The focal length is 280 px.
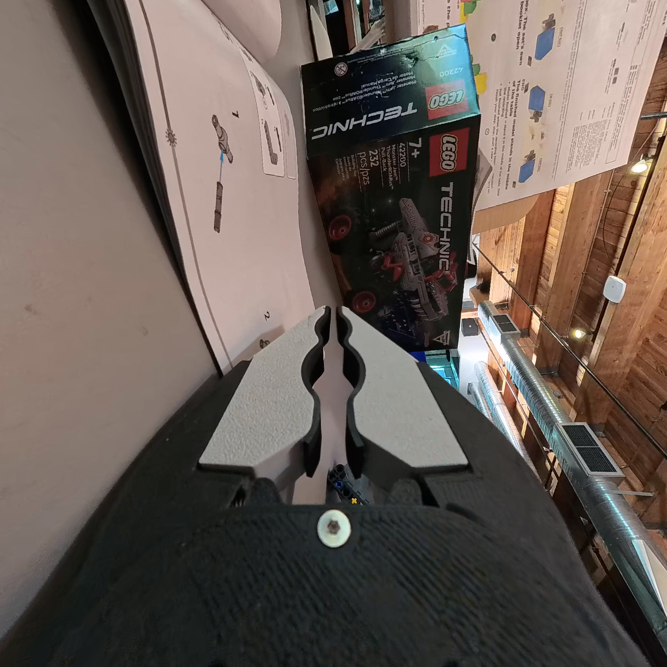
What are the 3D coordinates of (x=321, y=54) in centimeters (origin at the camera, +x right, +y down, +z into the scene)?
(-1.5, -34.0, 34.0)

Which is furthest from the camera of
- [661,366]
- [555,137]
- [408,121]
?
[661,366]

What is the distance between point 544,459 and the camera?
475.1 cm

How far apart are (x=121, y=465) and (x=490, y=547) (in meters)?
0.077

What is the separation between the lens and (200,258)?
0.095 metres

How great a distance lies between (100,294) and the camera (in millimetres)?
63

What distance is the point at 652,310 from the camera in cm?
298.0

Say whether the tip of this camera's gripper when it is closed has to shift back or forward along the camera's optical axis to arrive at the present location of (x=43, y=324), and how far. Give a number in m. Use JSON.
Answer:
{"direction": "back", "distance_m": 0.100}

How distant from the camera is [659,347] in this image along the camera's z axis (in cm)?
298.4

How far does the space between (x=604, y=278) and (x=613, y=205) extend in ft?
2.928

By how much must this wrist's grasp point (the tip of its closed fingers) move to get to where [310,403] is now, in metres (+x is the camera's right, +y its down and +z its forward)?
(-0.007, 0.034, -0.074)

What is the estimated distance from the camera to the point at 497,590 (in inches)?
1.69

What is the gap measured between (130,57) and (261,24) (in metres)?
0.114

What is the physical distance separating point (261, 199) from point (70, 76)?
7.8 centimetres

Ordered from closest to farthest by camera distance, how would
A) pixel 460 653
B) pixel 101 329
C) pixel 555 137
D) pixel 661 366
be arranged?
pixel 460 653, pixel 101 329, pixel 555 137, pixel 661 366

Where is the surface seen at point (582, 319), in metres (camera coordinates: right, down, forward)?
(3.715, -0.205, 4.183)

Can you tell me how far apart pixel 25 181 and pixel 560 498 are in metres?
6.015

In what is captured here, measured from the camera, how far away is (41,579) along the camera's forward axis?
1.92 inches

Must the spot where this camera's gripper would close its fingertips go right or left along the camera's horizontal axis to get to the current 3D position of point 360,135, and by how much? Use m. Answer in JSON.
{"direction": "right", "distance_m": 0.023}

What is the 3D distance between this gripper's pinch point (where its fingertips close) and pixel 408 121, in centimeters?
18.1

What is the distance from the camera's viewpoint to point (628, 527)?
2.629m

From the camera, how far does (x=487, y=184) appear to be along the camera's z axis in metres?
0.386

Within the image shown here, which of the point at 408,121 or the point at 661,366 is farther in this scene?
the point at 661,366

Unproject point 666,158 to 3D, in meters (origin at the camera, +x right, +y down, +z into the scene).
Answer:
(2.781, -1.460, 2.340)

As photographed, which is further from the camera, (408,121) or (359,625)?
(408,121)

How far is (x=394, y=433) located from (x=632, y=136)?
717 millimetres

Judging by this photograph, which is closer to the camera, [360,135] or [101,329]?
[101,329]
